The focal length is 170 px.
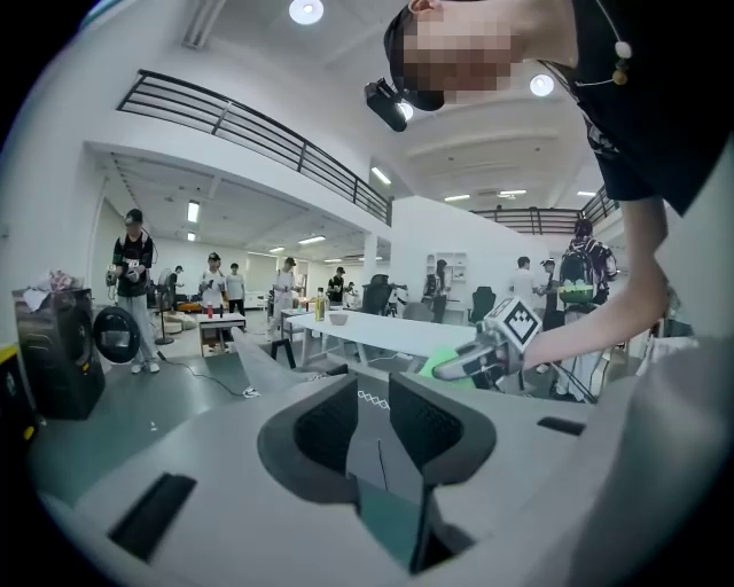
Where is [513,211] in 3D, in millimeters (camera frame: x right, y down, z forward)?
(4330, -2400, 4029)

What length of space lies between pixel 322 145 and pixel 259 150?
4.638ft

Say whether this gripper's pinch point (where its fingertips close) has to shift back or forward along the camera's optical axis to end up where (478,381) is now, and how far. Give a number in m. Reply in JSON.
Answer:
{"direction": "forward", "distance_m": 0.132}

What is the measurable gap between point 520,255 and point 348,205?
150.40 inches

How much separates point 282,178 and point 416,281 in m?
3.408

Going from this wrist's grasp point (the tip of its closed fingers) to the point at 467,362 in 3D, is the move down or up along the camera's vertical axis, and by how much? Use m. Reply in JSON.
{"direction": "down", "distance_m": 0.059}

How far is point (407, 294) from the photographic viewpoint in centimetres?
416.1

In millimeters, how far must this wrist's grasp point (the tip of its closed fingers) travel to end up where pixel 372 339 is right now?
629

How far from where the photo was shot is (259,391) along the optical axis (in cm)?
54.5

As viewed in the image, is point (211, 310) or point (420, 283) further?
point (420, 283)

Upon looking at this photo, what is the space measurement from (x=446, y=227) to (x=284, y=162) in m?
3.586

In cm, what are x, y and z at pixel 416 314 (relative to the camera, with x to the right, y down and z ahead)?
(67.1, 33.1, 236.3)

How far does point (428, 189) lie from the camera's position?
21.859ft

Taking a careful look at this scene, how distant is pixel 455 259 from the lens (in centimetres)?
361.6

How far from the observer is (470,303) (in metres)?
3.461

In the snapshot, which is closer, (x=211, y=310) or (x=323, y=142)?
(x=211, y=310)

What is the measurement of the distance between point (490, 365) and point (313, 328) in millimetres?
797

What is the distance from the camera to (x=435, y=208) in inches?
154.10

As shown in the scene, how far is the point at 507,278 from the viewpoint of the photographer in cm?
312.9

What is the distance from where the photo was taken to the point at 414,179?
5.731 m

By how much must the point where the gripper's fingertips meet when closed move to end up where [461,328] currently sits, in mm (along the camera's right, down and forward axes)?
(564, 178, 872)

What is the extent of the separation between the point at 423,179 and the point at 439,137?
6.872 feet

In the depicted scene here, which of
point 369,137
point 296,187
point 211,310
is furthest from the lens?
point 369,137

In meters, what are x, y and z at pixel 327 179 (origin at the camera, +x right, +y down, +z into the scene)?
(-0.807, -2.174, 2.966)

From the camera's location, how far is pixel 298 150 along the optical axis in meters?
2.442

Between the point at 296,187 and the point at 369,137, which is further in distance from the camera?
the point at 369,137

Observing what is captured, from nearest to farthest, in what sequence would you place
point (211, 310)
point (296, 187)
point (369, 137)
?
1. point (211, 310)
2. point (296, 187)
3. point (369, 137)
